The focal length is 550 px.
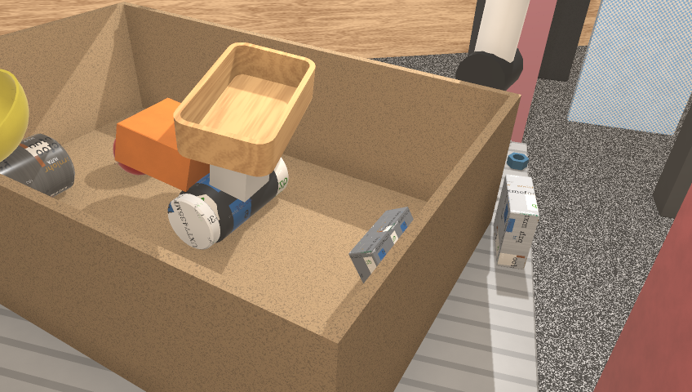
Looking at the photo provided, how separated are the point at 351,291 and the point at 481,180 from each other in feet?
0.572

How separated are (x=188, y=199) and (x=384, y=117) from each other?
10.21 inches

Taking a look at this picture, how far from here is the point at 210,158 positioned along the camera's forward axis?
54.6 cm

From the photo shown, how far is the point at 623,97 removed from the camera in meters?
2.487

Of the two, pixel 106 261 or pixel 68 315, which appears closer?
pixel 106 261

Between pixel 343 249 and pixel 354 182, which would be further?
pixel 354 182

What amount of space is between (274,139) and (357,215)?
19.0 centimetres

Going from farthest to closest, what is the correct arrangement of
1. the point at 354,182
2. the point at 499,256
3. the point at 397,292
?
the point at 354,182
the point at 499,256
the point at 397,292

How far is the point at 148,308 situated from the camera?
38.8 cm

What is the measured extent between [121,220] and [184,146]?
17.1 centimetres

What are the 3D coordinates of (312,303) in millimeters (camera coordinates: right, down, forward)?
(-33, 109, 553)

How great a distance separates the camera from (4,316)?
52.6 cm

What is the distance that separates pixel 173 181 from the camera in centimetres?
58.9

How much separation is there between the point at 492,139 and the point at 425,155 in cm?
16.2

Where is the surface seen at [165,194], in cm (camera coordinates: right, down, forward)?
(-23.1, -0.2, 70.0)

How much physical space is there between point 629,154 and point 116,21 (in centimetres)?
220.6

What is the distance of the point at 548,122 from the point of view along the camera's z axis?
8.493ft

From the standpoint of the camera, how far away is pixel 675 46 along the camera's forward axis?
2321mm

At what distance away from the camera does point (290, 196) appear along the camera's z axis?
0.708 meters

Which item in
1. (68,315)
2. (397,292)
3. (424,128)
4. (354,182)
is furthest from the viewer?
(354,182)

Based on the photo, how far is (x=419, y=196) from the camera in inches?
28.05

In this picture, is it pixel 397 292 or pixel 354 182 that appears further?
pixel 354 182

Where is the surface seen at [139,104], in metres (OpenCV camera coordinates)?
(-0.339, -0.150, 0.896)
